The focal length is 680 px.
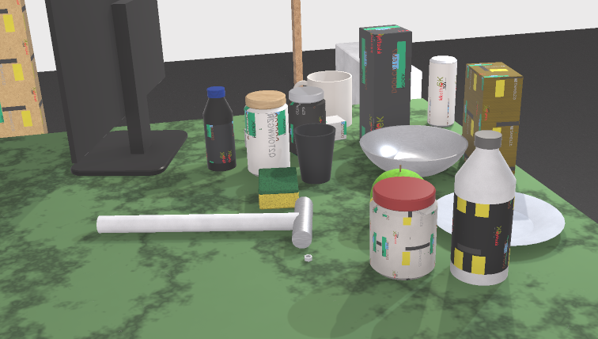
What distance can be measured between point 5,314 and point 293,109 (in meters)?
0.594

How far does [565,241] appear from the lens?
913 mm

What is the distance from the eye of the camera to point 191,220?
0.960 metres

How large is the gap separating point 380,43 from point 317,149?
0.232 m

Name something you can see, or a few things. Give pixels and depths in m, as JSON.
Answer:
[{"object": "cup", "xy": [315, 151], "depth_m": 1.090}, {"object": "box", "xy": [493, 106], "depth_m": 1.078}, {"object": "jar", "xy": [403, 227], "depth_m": 0.802}]

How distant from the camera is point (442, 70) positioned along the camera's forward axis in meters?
1.317

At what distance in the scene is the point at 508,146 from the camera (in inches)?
43.47

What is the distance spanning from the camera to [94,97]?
1.082m

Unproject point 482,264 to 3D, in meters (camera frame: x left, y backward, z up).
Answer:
(-0.216, -0.807, -0.111)

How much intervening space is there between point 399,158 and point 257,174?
253 mm

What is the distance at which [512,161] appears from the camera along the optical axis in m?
1.115

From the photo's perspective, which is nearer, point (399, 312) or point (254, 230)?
point (399, 312)

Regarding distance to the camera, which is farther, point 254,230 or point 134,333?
point 254,230

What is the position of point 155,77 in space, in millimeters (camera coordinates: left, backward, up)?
(297, -1414, 191)

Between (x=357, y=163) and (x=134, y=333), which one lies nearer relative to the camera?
(x=134, y=333)

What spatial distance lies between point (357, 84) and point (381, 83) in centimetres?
135.0

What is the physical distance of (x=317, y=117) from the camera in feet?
3.956

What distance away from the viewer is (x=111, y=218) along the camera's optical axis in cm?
96.8
